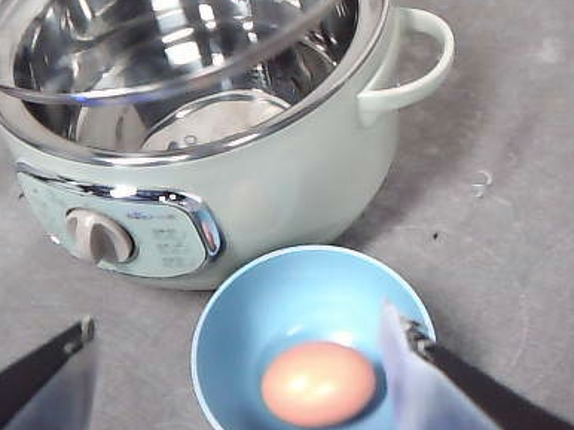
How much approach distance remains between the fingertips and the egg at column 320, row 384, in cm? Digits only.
16.5
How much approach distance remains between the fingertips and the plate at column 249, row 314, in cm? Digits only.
21.1
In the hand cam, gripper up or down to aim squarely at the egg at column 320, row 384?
down
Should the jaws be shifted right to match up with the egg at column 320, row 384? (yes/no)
Yes.
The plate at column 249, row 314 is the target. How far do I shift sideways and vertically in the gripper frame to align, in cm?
right by 0.3 and down by 11.9
